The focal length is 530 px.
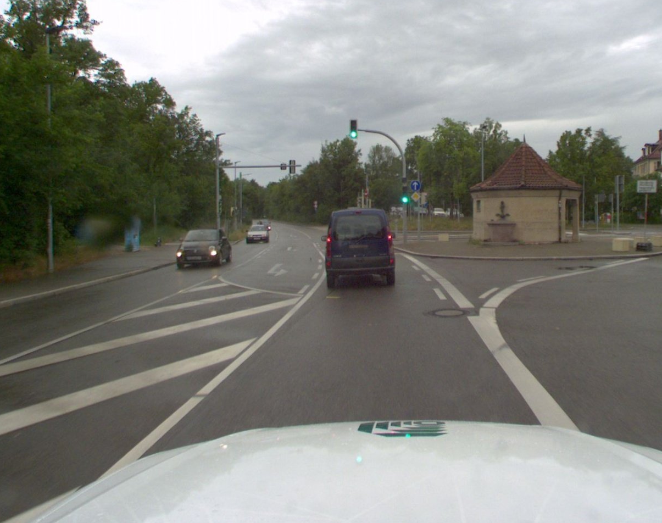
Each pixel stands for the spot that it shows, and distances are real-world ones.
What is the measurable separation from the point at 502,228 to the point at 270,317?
16895 millimetres

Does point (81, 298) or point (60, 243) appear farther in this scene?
point (60, 243)

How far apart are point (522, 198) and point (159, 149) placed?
51658mm

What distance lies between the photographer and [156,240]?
3806 cm

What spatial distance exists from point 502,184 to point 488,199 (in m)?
0.96

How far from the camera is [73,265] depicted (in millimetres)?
21767

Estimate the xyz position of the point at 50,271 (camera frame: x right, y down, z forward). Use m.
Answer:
(-9.08, 0.25, 19.00)

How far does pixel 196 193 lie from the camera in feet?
208

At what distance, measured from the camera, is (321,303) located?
10227mm

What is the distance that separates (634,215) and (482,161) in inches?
1229

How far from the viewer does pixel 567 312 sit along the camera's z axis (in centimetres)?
842

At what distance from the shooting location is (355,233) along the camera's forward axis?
38.2ft

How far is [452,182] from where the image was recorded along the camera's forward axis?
55.6m

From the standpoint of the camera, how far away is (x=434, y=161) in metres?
55.4

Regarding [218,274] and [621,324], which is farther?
[218,274]

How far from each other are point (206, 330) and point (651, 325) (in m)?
6.56

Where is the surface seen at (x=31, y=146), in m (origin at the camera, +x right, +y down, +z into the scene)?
(-8.37, -3.28, 16.10)

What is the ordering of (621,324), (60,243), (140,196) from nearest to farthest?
(621,324)
(60,243)
(140,196)

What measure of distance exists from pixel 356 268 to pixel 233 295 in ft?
9.07

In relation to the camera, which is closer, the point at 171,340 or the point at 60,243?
the point at 171,340

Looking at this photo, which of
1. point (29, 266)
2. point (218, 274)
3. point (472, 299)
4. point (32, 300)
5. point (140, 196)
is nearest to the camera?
point (472, 299)

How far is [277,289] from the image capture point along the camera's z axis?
1283cm

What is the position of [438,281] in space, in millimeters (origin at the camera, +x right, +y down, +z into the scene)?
(2652, 456, 12610)
